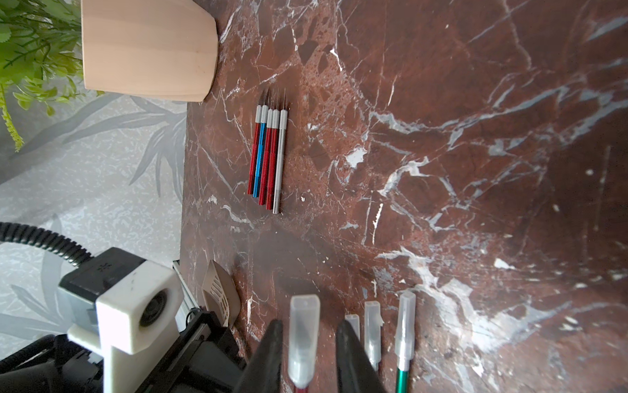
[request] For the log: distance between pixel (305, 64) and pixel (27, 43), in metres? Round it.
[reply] approx. 0.40 metres
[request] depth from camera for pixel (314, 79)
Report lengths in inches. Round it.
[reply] approx. 10 inches
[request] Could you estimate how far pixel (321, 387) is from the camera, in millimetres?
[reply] approx. 236 millimetres
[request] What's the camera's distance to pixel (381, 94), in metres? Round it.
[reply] approx. 0.19 metres
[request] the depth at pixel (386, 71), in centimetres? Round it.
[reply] approx. 18 centimetres
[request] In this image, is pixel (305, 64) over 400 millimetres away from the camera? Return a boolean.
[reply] false
